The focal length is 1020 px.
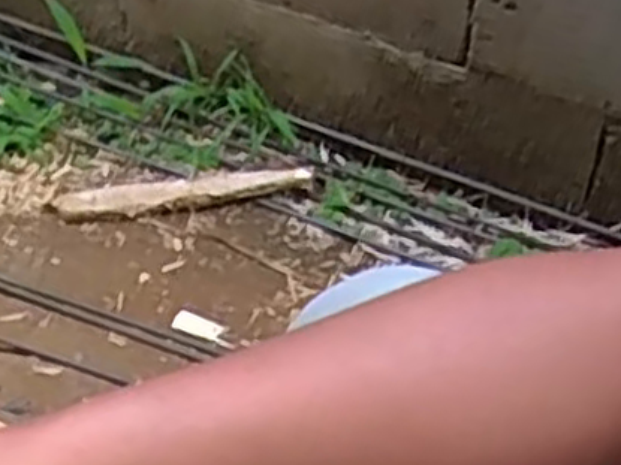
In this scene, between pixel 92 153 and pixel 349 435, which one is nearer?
pixel 349 435

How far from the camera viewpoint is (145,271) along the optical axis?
1100 millimetres

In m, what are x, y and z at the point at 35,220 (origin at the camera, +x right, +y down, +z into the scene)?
(-0.316, -0.013, 1.187)

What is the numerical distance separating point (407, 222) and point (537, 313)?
2.512ft

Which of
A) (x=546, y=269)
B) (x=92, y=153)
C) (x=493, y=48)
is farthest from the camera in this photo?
(x=92, y=153)

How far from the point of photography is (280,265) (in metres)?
1.099

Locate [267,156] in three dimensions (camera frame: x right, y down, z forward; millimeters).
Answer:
(-50, -88, 1192)

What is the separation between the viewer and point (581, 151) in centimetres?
101.5

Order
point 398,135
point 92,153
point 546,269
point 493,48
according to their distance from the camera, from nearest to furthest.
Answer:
point 546,269 → point 493,48 → point 398,135 → point 92,153

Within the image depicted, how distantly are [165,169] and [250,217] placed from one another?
14.2 centimetres

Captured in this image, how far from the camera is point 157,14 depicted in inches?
47.63

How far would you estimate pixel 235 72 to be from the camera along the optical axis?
1179 mm

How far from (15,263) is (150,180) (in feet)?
0.594

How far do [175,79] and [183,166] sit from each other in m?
0.113

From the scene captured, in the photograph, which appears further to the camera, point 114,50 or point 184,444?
point 114,50

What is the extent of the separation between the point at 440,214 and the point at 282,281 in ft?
0.640

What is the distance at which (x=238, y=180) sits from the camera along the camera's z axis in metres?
1.156

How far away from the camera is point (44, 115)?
130.4 cm

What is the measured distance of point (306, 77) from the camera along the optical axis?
3.756 feet

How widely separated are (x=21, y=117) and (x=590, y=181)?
27.94 inches

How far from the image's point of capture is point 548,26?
946 millimetres

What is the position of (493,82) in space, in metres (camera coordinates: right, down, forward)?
(0.182, -0.149, 1.015)

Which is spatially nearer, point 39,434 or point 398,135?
point 39,434
